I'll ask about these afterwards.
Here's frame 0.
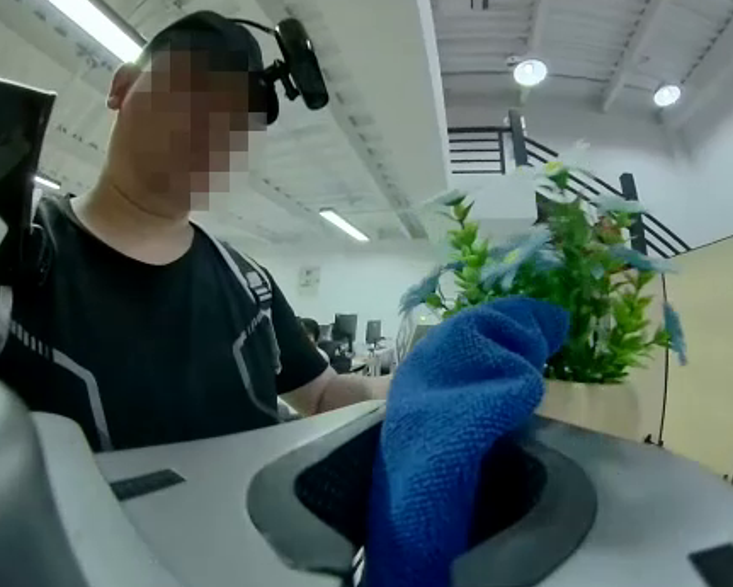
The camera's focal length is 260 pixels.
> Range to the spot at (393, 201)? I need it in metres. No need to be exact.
I'd estimate 3.5 m.
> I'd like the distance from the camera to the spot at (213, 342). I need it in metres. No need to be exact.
Somewhere near 0.3 m.
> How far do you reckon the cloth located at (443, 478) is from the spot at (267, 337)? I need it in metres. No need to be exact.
My estimate is 0.3 m.
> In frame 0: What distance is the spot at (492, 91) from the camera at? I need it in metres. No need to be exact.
3.7 m, roughly.
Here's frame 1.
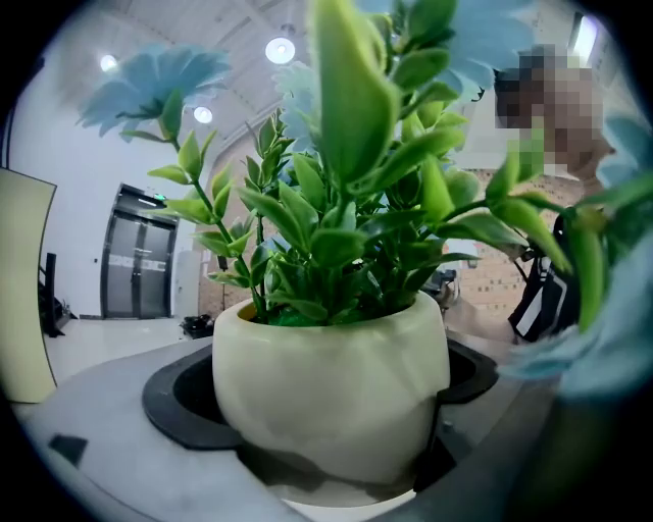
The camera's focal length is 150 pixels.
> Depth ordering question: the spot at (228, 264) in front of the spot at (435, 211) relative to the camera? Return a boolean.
false
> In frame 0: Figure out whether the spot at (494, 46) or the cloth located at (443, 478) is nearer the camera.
The cloth located at (443, 478) is nearer.
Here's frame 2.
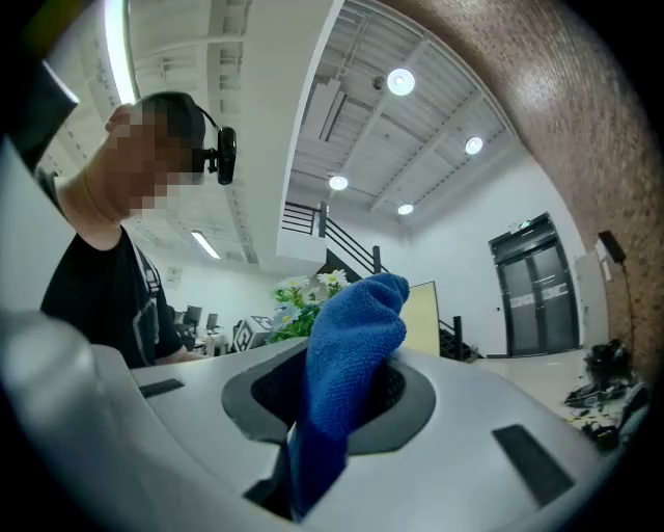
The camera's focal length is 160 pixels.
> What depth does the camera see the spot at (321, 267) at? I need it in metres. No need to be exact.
It's 4.0 m away.
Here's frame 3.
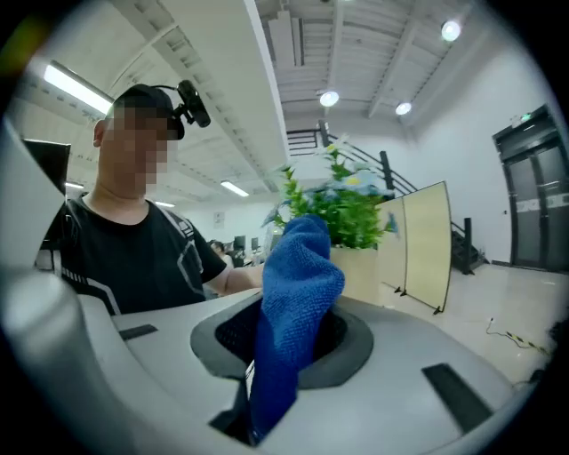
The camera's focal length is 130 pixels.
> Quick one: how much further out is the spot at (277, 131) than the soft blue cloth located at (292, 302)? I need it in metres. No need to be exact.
1.5 m, approximately.
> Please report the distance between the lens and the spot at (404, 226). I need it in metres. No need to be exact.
It's roughly 2.1 m from the lens.
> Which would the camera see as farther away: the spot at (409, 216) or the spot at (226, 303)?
It would be the spot at (409, 216).
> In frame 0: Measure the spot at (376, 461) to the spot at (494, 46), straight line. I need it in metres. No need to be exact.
That's roughly 5.4 m.
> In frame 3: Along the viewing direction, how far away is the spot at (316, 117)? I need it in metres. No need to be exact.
I'd say 4.0 m.
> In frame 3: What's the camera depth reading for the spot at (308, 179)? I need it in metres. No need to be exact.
Approximately 3.2 m.
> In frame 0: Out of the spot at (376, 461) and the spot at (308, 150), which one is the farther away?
The spot at (308, 150) is the more distant one.
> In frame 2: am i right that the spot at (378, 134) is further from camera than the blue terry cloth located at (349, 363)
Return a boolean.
true
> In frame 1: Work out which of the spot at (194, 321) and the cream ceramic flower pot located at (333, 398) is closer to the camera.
The nearer one is the cream ceramic flower pot located at (333, 398).
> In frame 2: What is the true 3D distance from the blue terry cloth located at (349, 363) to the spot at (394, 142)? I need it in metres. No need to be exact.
Around 5.6 m.
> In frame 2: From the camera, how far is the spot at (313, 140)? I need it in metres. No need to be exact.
It's 3.8 m away.
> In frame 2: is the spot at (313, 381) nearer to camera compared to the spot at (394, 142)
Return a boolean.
true
